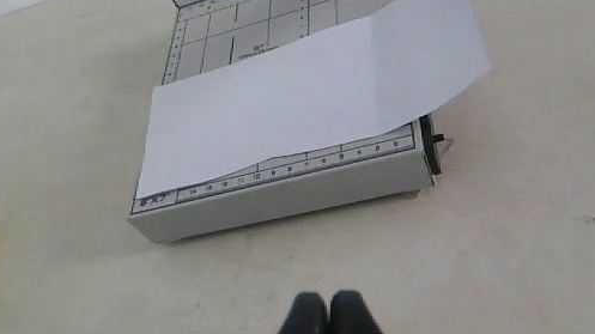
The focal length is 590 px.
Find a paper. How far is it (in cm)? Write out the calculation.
Pixel: (364, 76)
Endpoints: (144, 162), (476, 27)
Size in the image = √((476 - 144)² + (162 - 27)²) = 358 px
Real size ≈ 21.3 cm
Depth = focal length × real size / size in the image = 590 × 21.3 / 358 = 35.1 cm
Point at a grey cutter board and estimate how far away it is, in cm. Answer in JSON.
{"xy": [231, 26], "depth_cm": 43.2}
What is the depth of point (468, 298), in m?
0.29
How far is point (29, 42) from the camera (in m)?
0.61
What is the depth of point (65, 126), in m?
0.49
